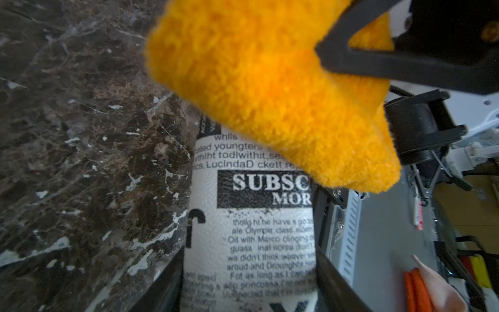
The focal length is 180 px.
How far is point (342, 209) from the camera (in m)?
0.30
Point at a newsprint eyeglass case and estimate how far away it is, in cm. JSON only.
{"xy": [251, 243], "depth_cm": 7.2}
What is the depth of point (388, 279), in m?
0.32
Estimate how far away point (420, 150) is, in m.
0.23
